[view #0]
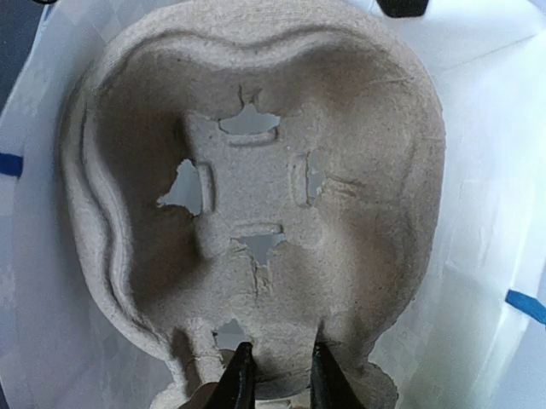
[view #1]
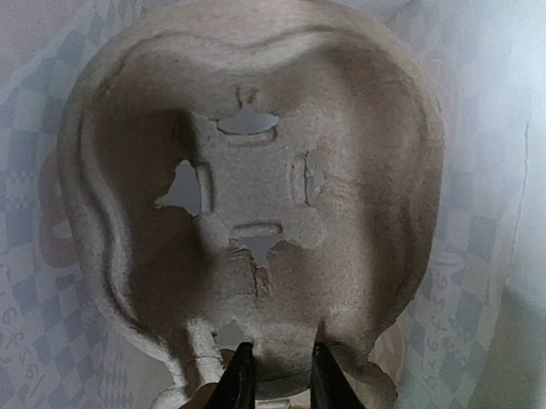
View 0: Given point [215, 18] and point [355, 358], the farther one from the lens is point [355, 358].
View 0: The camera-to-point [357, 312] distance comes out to 8.4 cm.
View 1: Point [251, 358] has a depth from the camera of 8.5 cm.
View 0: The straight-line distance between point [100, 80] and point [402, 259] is 9.7 cm.
